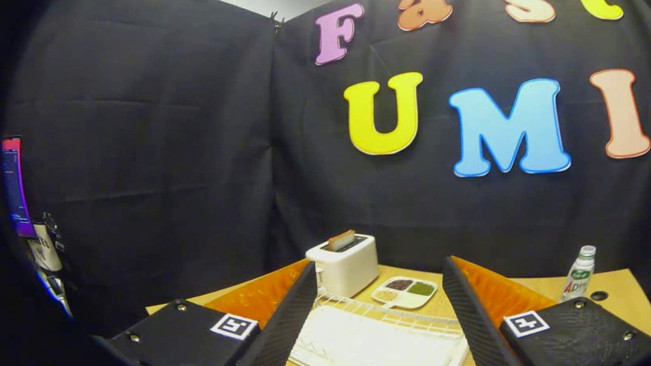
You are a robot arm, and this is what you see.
Depth estimate for the point at (475, 73), please. 65.7 centimeters.
What's the camera-distance offset of the point at (314, 152) beyond the point at (498, 84)? 50.3 centimeters.
the camera and the point at (244, 49) more than 200 centimeters apart? Reply YES or NO. NO.
How far into the scene is the point at (327, 198), counting from the camera? 107.6 centimeters.
Length of the straight line joining the point at (574, 79) and the point at (314, 152)? 104.2 centimeters.
Need depth of the point at (352, 284) from the camera. 67.3 centimeters.
Calculate the distance from the point at (475, 73) to the point at (498, 84). 8.9 centimeters.
